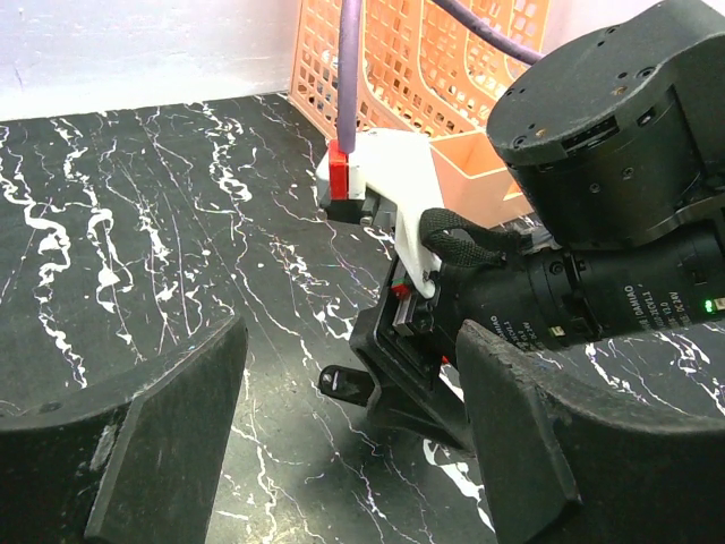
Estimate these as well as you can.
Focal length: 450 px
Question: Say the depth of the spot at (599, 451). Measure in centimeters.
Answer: 6.1 cm

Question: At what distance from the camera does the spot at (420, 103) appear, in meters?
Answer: 0.533 m

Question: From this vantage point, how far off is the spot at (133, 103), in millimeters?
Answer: 525 mm

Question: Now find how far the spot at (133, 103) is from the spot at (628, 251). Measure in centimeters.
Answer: 54.9 cm

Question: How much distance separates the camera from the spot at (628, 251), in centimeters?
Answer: 16.6 cm

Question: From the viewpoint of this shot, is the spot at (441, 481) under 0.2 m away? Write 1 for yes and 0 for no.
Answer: 0

